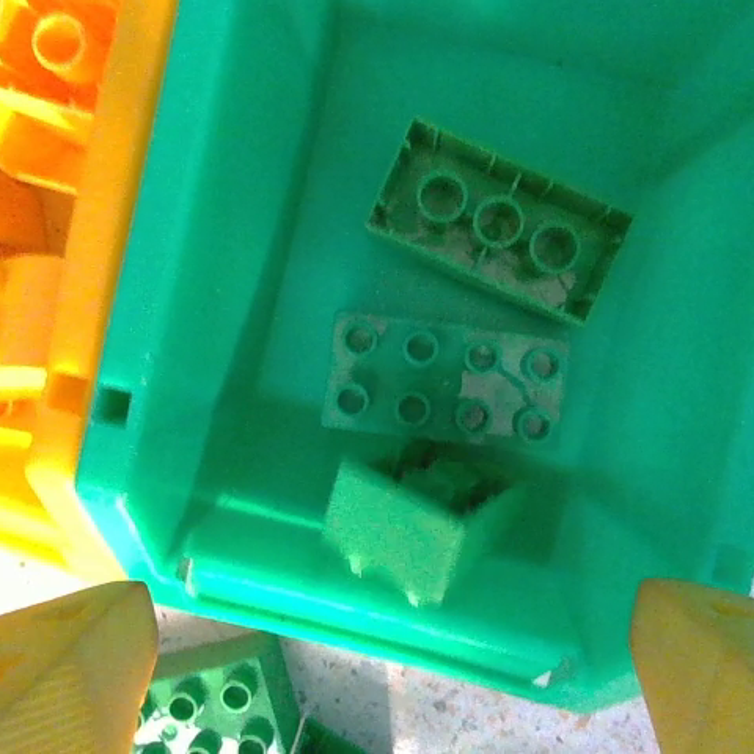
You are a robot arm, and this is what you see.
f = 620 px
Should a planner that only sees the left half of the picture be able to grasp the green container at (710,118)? no
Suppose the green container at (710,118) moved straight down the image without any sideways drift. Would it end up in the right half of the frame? yes
